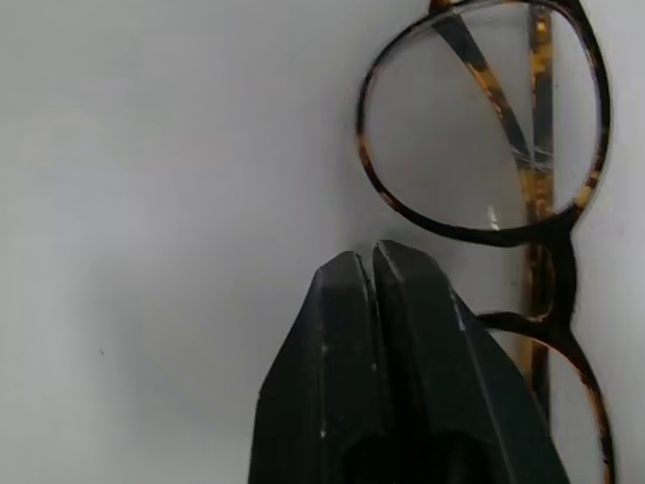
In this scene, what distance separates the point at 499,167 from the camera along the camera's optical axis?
4.18 inches

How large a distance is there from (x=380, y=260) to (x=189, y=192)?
0.040m

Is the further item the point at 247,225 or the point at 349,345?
the point at 247,225

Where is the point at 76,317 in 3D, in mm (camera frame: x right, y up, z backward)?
(-46, -14, -102)

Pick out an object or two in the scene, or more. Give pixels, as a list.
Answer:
- thin dark wire-framed glasses (490, 178)

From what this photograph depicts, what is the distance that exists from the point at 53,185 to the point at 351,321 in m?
0.065

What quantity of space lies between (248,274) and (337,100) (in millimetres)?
38

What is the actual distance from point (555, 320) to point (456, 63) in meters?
0.053

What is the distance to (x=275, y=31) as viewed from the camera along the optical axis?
0.349 ft

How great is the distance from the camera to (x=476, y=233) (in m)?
0.105

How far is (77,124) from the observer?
0.337 ft

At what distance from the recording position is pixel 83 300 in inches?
4.01

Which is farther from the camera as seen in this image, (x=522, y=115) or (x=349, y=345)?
(x=522, y=115)

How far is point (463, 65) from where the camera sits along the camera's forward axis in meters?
0.106

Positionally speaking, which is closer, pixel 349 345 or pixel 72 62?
pixel 349 345

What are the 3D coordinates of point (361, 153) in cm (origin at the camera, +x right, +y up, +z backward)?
(0.7, 1.7, -10.7)

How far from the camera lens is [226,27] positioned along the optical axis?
0.106 meters

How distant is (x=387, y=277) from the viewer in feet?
0.270
